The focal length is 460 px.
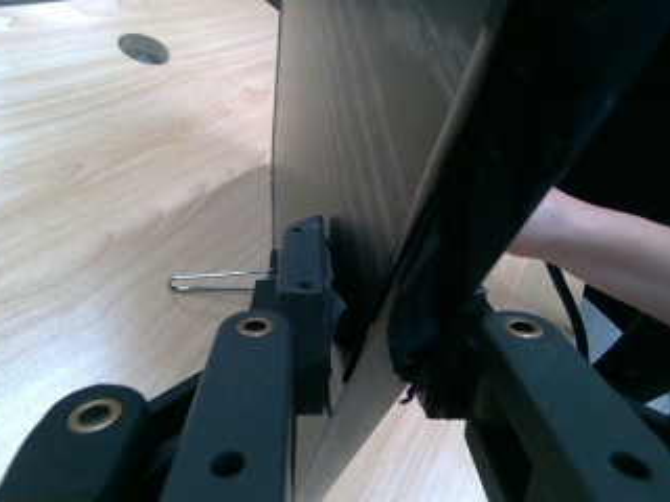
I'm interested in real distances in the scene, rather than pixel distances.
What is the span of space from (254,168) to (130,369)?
21.2cm

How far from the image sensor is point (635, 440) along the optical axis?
0.055 meters

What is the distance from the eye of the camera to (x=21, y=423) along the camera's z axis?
220 millimetres

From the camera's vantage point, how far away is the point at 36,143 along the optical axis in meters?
0.319

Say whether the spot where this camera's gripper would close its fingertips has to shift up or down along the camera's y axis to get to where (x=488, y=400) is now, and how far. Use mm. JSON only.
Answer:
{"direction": "down", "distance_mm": 24}

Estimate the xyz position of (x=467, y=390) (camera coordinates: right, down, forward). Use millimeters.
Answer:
(24, 26, 85)

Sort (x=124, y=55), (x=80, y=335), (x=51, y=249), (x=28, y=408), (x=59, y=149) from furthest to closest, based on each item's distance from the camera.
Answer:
(x=124, y=55), (x=59, y=149), (x=51, y=249), (x=80, y=335), (x=28, y=408)

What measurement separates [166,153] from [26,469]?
35.4 centimetres

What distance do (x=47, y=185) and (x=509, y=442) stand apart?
331 millimetres

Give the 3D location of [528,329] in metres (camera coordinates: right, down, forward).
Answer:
(0.034, 0.014, 0.080)

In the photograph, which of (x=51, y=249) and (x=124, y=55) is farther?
(x=124, y=55)

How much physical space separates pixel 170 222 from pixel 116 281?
0.065m

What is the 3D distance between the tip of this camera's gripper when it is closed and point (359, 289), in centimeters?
2.3

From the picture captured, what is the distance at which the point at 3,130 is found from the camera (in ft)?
1.026

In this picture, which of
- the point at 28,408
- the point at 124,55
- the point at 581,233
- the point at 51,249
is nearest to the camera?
the point at 28,408

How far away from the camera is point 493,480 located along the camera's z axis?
0.238ft

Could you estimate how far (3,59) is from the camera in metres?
0.351

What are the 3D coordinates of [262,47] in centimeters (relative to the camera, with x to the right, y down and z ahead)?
(-8.7, -24.6, 54.2)

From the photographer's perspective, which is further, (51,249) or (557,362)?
(51,249)

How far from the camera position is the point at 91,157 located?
1.094ft

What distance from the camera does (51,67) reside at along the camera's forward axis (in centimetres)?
37.0

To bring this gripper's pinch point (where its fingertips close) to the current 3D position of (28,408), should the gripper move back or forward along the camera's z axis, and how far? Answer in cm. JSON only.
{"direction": "forward", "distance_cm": 11.2}

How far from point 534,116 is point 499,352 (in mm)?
38

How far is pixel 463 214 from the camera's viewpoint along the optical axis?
0.062 m

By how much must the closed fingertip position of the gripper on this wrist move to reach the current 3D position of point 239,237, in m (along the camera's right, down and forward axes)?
(-0.080, -0.013, 0.243)

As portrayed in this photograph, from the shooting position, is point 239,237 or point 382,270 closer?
point 382,270

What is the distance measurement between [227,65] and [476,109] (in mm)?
490
